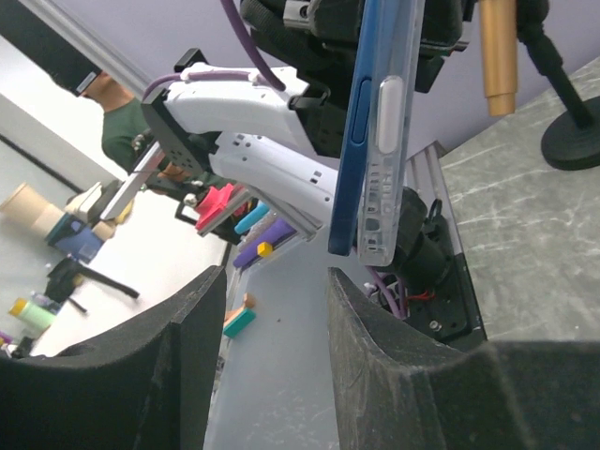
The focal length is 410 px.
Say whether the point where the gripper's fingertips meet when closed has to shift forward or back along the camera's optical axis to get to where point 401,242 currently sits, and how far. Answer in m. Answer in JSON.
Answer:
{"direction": "forward", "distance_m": 0.303}

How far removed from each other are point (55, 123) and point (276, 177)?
9.573ft

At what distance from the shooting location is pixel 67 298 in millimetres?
2368

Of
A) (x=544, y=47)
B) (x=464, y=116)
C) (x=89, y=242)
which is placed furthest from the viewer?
(x=89, y=242)

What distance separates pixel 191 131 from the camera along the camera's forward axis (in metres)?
0.45

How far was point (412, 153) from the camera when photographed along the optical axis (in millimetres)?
764

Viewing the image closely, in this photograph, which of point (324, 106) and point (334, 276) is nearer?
point (334, 276)

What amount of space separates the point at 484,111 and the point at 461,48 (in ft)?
1.87

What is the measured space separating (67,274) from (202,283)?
2679 mm

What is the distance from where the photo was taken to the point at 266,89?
358 millimetres

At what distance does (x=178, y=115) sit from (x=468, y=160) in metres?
0.45

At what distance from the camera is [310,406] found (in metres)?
0.55

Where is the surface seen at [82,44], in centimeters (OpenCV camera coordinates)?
(-35.2, -29.2, 64.3)

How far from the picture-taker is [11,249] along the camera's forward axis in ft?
8.10

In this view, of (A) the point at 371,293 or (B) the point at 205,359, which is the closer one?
(B) the point at 205,359

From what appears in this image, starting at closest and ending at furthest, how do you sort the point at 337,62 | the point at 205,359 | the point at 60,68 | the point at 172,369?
the point at 172,369
the point at 205,359
the point at 337,62
the point at 60,68

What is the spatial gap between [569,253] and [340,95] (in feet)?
1.00

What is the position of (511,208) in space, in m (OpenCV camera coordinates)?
(0.267, -0.021, 0.519)

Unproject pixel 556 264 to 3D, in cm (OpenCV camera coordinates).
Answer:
(26.6, 4.1, 42.7)

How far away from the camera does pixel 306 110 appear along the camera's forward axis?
317 millimetres

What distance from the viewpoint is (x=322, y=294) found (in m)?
0.70

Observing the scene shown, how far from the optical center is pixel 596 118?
0.48 metres

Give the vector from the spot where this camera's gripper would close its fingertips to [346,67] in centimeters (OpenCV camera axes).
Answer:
(4.2, -12.9, 13.6)

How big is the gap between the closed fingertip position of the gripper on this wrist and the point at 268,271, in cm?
77.0

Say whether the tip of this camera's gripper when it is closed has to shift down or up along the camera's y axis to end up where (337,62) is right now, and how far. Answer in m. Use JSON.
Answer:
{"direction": "up", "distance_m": 0.133}

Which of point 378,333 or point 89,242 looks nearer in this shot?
point 378,333

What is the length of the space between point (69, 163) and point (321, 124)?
309.2 centimetres
